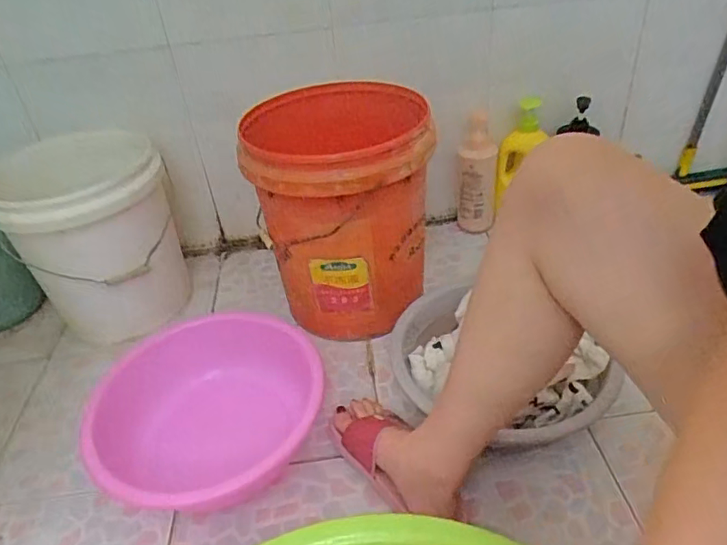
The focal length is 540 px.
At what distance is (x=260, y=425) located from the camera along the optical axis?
81.2 cm

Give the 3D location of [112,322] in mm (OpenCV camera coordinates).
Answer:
(-441, 88, 949)

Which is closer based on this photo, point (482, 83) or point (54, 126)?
point (54, 126)

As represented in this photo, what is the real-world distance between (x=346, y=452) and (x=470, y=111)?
0.73 metres

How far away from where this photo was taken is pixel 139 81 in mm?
876

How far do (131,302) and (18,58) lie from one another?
1.391ft

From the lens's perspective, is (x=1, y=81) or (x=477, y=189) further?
(x=477, y=189)

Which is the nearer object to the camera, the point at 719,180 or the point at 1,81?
the point at 1,81

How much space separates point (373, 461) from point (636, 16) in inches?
38.78

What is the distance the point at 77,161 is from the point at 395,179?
0.63m

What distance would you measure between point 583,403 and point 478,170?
1.845 feet

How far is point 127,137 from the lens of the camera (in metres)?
0.95

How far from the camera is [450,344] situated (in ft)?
2.77

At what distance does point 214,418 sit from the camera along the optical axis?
82.3 cm

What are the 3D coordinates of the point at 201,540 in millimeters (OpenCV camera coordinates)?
(-207, 343, 692)

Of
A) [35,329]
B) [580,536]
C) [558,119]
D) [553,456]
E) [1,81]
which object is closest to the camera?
[580,536]

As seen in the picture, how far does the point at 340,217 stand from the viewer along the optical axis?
30.53 inches

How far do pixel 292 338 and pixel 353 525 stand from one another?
39.2 centimetres

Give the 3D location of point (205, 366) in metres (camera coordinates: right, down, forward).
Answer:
(-0.252, 0.150, 0.862)

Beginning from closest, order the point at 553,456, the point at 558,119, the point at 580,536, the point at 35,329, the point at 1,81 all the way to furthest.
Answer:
the point at 580,536 < the point at 553,456 < the point at 1,81 < the point at 35,329 < the point at 558,119

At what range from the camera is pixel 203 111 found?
1003 millimetres

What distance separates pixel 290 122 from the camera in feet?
3.18

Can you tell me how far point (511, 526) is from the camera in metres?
0.68
